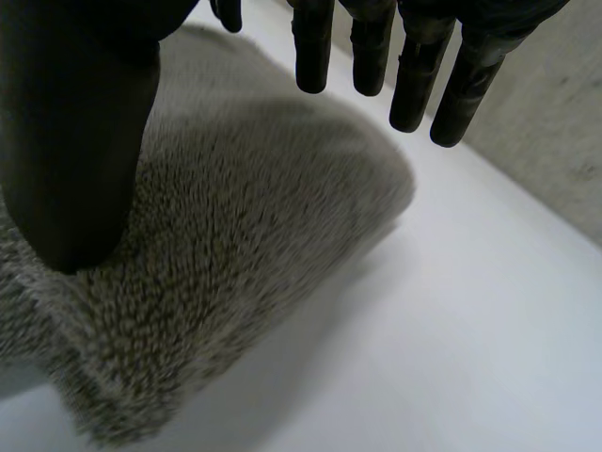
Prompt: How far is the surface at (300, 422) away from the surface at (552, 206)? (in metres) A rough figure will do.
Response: approximately 0.53 m

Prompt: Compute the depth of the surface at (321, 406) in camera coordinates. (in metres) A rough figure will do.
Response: approximately 0.26 m

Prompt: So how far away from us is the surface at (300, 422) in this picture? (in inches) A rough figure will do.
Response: approximately 10 in

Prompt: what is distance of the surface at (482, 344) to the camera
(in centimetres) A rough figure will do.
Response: approximately 34 cm

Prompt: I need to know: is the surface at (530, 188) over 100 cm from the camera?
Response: no

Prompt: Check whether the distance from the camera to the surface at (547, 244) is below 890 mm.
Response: yes

